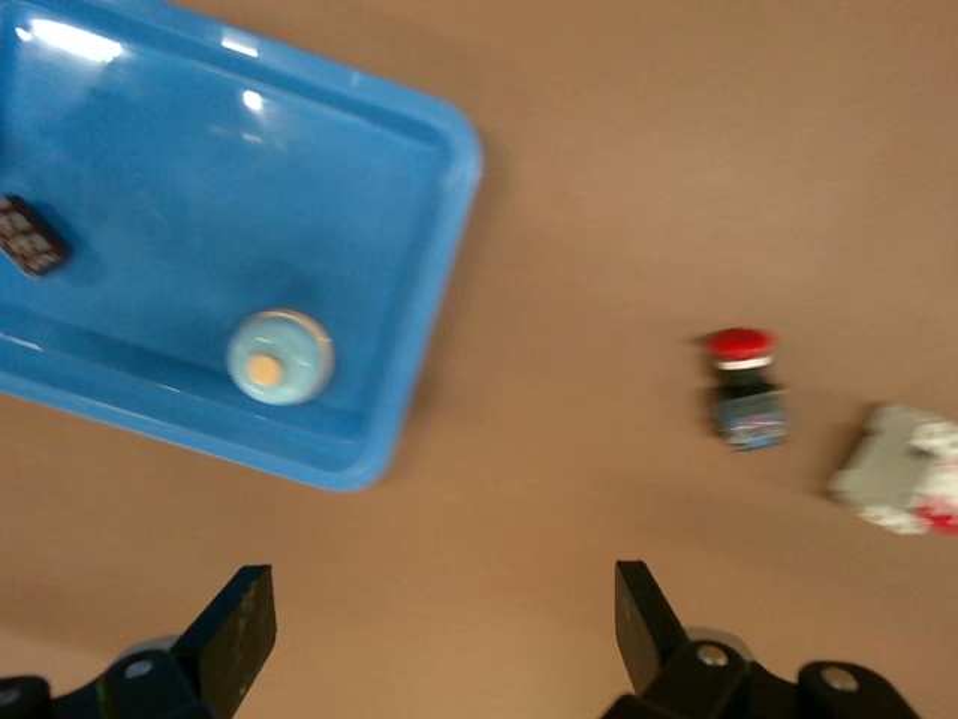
[request] Moving sideways, through which edge could the tray @ (166, 180) leave the frame after the shorter trip: left or right?
[reply] left
[request] Which way should the camera pan to push the bell out of the frame as quickly as possible: right or left?
[reply] right
